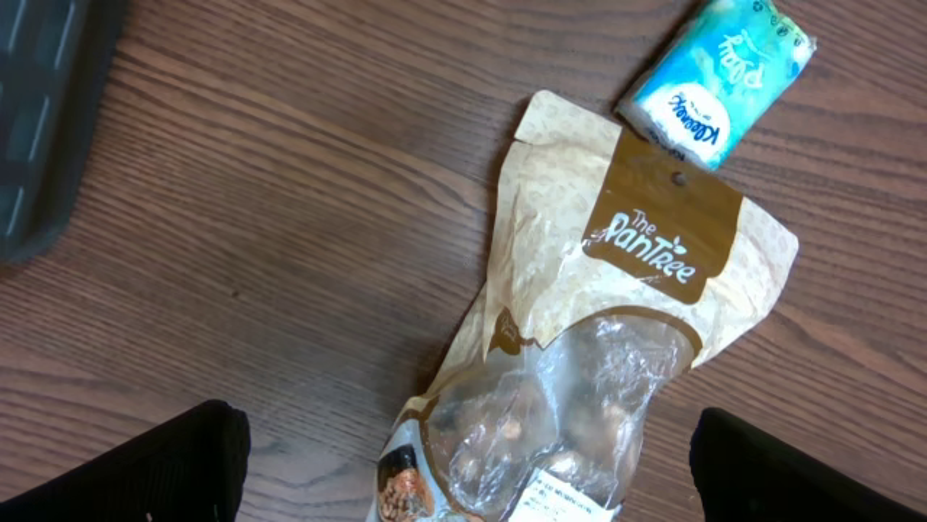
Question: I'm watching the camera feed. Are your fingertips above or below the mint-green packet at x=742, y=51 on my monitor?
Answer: below

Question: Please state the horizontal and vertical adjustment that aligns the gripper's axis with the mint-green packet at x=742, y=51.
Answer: right by 4.9 in, up by 2.6 in

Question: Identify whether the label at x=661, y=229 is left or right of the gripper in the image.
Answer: right

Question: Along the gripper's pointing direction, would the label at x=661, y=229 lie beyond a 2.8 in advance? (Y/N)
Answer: Y

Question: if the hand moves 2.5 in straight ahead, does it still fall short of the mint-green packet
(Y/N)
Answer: Y

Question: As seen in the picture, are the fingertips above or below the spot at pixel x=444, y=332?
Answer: below

